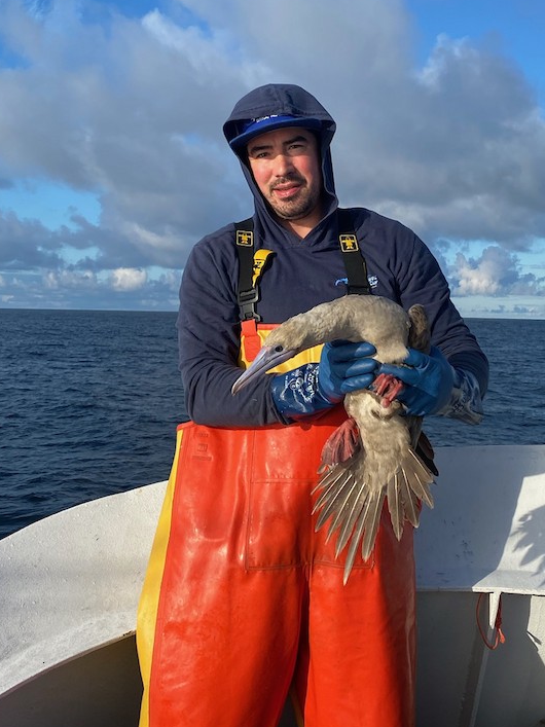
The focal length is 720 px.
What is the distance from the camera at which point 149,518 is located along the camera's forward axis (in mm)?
4149

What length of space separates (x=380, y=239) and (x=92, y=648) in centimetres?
236

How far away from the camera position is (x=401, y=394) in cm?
303

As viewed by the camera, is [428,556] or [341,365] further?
[428,556]

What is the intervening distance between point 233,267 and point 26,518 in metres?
14.1

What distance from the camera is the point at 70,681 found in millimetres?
3898

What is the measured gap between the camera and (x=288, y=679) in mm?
3351

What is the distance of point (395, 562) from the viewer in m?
3.32

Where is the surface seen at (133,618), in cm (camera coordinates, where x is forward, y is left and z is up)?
(365, 66, -120)

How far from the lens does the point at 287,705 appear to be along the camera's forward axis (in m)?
4.20

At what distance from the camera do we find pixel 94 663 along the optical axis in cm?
393

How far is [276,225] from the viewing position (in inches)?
142

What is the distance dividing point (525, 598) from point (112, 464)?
18.1m

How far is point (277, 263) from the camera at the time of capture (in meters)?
3.52

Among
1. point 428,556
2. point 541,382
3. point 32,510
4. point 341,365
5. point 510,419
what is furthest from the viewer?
point 541,382

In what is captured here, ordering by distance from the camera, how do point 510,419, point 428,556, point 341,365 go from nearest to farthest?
point 341,365 < point 428,556 < point 510,419

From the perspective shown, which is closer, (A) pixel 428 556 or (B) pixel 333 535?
(B) pixel 333 535

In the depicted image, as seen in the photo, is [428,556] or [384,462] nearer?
[384,462]

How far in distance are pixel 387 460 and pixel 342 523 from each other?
12.7 inches

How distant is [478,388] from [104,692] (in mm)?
2506

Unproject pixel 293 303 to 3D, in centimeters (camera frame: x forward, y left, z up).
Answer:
(345, -10, 29)

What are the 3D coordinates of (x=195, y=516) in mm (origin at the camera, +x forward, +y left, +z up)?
(3233, 326, -648)

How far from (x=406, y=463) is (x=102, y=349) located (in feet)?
230
